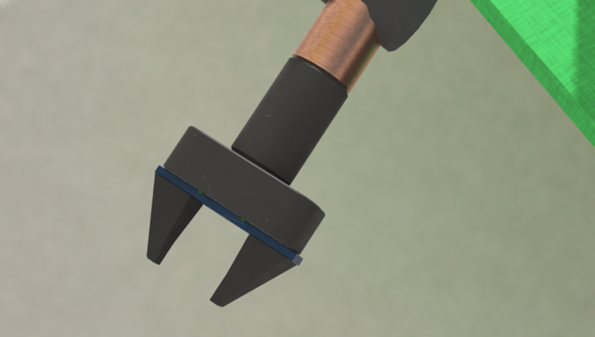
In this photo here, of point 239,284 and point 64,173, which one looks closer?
point 239,284

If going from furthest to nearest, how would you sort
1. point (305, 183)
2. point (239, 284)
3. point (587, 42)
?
point (305, 183), point (587, 42), point (239, 284)

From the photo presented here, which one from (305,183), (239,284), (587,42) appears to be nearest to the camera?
(239,284)

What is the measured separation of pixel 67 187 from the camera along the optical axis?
72.09 inches

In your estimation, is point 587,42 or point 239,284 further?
point 587,42

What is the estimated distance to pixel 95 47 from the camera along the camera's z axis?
1916 millimetres

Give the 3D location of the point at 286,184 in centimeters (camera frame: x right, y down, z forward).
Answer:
(-0.7, 1.0, 76.5)

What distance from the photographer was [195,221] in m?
1.81

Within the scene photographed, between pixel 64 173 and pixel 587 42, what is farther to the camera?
pixel 64 173

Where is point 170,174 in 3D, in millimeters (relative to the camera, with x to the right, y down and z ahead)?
(-84, 4, 799)

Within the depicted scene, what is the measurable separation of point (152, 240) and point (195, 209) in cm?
3.6

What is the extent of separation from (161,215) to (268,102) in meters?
0.10

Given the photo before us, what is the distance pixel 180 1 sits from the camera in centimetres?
194.5

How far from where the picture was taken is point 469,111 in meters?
1.87

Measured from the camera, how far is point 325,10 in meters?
0.80

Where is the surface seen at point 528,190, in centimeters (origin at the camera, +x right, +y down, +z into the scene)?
(34.8, 3.3, 182.5)

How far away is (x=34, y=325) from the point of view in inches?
69.10

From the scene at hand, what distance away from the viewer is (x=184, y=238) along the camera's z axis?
1801mm

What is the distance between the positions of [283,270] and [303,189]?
1041 mm

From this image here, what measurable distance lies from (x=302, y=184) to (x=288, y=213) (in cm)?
107.1

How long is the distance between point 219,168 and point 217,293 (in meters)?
0.08

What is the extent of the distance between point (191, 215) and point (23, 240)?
105.1 cm

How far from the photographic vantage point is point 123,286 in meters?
1.78
